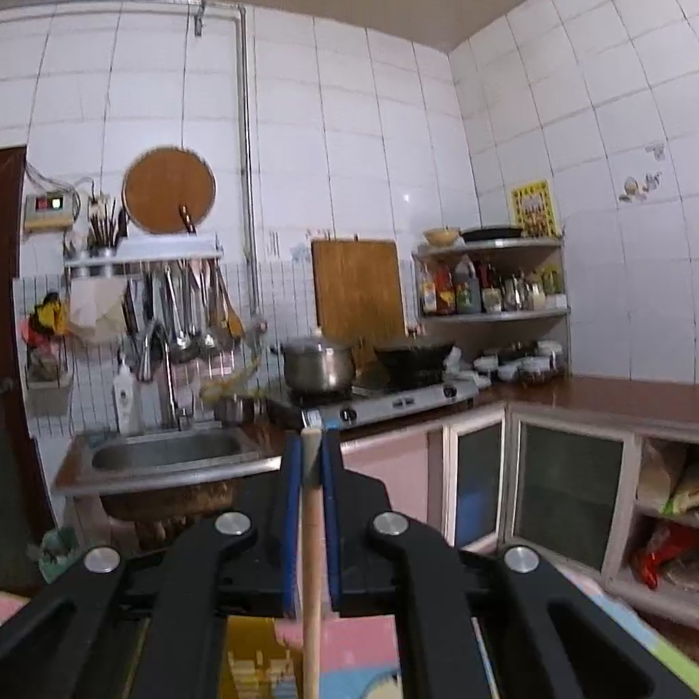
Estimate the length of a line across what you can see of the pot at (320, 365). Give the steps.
Real size ≈ 23.7 cm
Edge pixels: (282, 368), (353, 361)
Apparent size = √((353 − 282)² + (368 − 361)²) = 71 px
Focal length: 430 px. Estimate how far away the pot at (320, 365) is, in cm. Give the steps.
Depth = focal length × real size ÷ apparent size = 430 × 23.7 ÷ 71 = 143.5 cm
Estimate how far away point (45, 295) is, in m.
1.357
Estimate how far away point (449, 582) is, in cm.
5.9
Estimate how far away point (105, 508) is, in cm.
102.8
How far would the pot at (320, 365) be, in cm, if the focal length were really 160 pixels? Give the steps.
Depth = focal length × real size ÷ apparent size = 160 × 23.7 ÷ 71 = 53.4 cm
